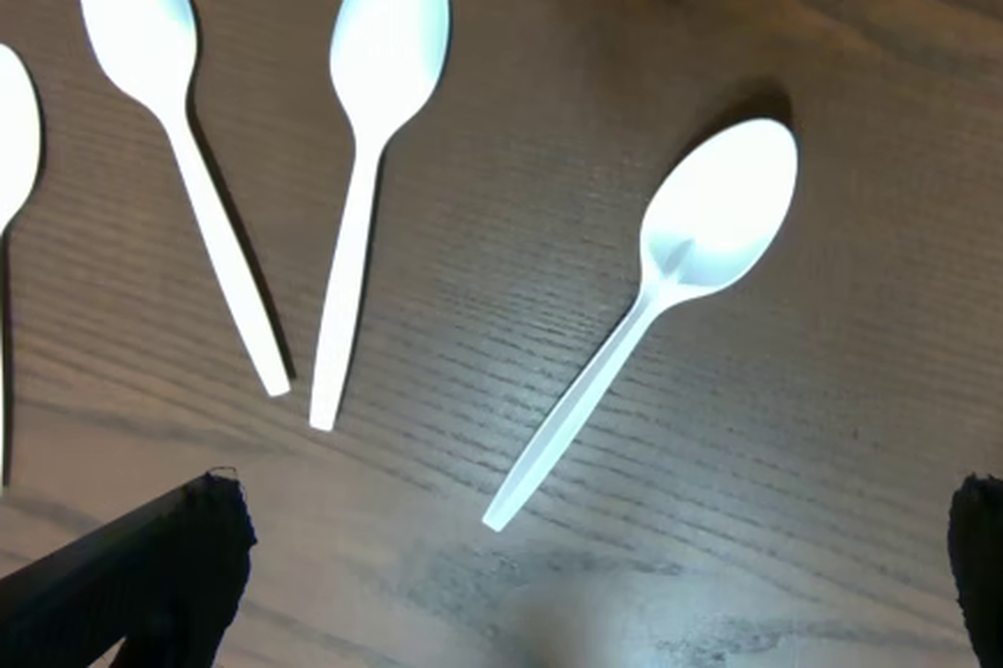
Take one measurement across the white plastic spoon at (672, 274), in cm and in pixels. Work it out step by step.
Real size ≈ 16.7 cm
Endpoints: (493, 526), (779, 125)
Apparent size = √((779 − 493)² + (526 − 125)²) = 493 px
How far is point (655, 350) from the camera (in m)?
0.250
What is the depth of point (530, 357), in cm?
25.5
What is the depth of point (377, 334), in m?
0.259
